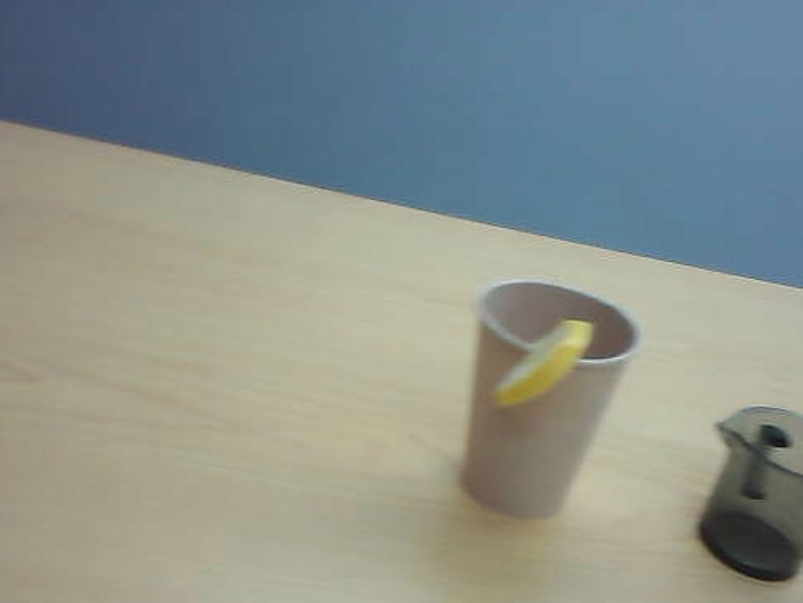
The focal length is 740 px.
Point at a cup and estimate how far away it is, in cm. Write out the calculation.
Pixel: (525, 449)
Edges: (475, 497), (572, 289)
Span in the image = √((572 − 475)² + (497 − 289)²) = 230 px
Actual span ≈ 10.9 cm
Distance = focal length × actual span ÷ span in the image = 740 × 10.9 ÷ 230 = 35.1 cm
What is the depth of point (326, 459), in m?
0.359
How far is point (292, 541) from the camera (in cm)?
30.9
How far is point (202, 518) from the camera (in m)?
0.310
